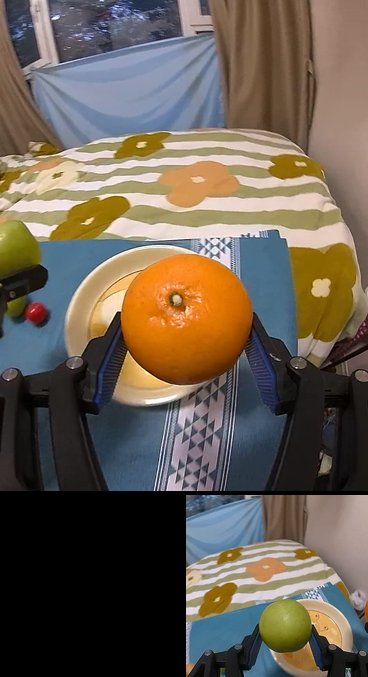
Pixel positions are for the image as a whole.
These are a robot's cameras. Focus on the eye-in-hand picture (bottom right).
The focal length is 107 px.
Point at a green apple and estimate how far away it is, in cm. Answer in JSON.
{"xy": [285, 626], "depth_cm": 8.0}
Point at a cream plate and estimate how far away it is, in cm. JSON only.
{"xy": [344, 621], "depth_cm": 24.1}
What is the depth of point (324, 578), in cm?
66.3
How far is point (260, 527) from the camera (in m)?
1.139
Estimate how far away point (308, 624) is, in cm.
9.0
